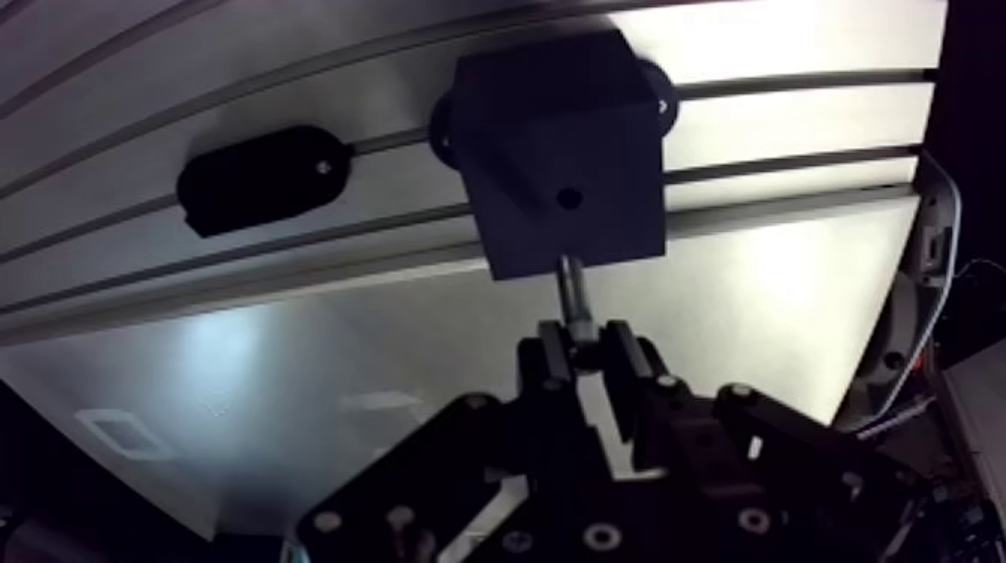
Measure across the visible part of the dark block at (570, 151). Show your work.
True size ≈ 7.5 cm
Edge pixels: (456, 169), (662, 138)
Apparent size = √((662 - 456)² + (169 - 138)²) = 208 px
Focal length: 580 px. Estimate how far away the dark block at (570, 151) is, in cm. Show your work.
Distance = focal length × true size / apparent size = 580 × 7.5 / 208 = 20.9 cm
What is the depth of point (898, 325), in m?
0.342
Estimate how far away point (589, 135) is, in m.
0.194
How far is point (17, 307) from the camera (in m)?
0.379
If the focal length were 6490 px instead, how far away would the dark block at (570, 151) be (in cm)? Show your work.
Distance = focal length × true size / apparent size = 6490 × 7.5 / 208 = 234.0 cm
